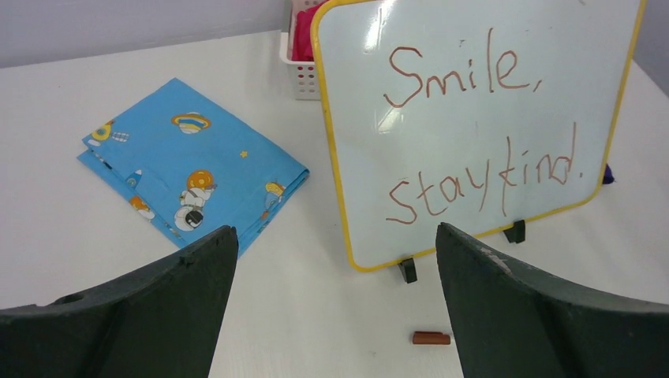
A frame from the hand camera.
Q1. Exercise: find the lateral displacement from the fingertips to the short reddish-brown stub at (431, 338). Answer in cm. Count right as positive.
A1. 10.5

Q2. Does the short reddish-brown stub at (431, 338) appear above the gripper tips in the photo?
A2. no

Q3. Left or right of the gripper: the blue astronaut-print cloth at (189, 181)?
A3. left

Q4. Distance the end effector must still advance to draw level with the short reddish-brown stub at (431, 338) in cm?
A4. 3.2

